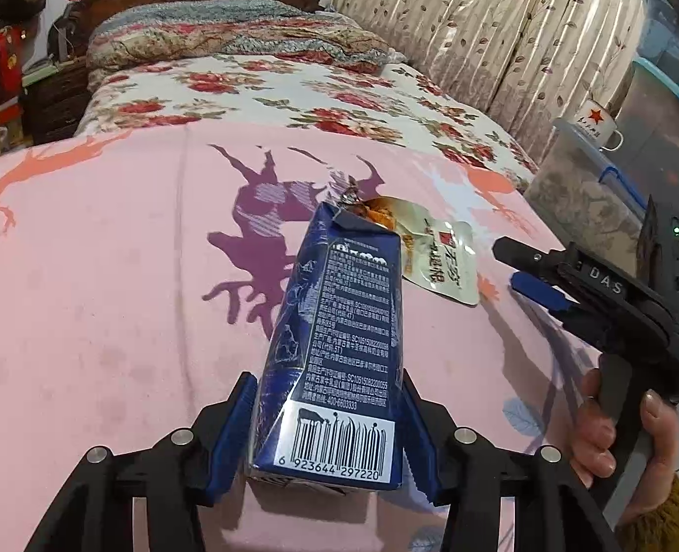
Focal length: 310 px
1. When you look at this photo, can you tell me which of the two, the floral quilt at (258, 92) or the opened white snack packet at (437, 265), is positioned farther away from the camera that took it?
floral quilt
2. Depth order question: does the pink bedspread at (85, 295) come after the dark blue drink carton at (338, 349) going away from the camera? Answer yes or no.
yes
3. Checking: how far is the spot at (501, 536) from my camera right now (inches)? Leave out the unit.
4.0
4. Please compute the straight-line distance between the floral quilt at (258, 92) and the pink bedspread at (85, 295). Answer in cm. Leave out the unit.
69.1
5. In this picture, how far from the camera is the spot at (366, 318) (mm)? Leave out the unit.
106
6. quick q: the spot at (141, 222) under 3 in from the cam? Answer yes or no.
no
